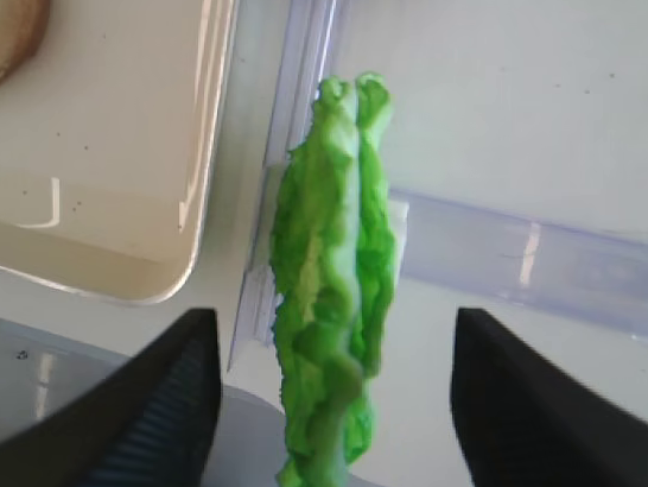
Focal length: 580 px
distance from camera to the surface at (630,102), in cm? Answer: approx. 19.6 cm
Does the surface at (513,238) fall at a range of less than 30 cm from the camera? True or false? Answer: true
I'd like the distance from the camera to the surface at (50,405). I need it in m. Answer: approx. 0.563 m
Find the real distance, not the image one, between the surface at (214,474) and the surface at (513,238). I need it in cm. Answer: approx. 44.2 cm
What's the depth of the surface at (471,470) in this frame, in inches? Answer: approx. 4.3 in
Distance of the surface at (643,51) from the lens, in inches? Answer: approx. 7.5 in
